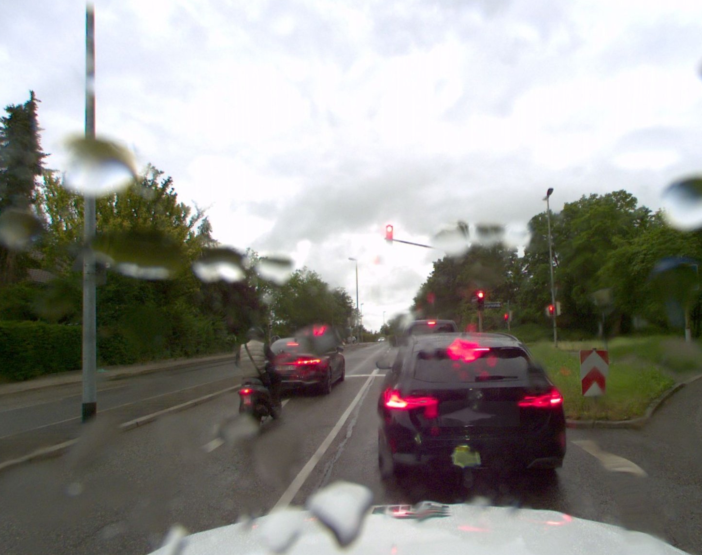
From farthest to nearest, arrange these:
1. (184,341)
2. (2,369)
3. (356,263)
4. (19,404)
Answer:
1. (356,263)
2. (184,341)
3. (2,369)
4. (19,404)

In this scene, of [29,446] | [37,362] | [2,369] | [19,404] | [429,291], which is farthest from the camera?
[429,291]

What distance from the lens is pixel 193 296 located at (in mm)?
38760

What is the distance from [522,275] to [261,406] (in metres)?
48.5

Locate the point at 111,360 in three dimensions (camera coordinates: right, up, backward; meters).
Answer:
(-11.62, -4.17, -24.48)

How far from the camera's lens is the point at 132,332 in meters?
26.3

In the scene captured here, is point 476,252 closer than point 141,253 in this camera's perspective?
No

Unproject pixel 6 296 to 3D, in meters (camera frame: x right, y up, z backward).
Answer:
(-16.82, -1.11, -25.47)

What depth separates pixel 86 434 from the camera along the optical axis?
288 inches

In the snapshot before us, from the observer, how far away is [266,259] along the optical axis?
75664 millimetres

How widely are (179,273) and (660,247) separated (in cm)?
2568

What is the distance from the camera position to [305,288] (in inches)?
3202

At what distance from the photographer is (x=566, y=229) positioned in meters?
46.6

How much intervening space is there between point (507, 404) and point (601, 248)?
4116 cm

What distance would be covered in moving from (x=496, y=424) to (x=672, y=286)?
565 inches

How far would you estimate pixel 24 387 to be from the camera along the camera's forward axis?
679 inches

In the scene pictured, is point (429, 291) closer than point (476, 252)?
No

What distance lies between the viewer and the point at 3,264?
28.0 meters

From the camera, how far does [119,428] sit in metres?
7.84

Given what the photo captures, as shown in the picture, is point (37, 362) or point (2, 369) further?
point (37, 362)

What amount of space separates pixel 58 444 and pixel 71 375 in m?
16.6

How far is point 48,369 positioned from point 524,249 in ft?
153

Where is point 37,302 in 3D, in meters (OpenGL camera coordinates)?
(-14.11, -1.29, -23.29)
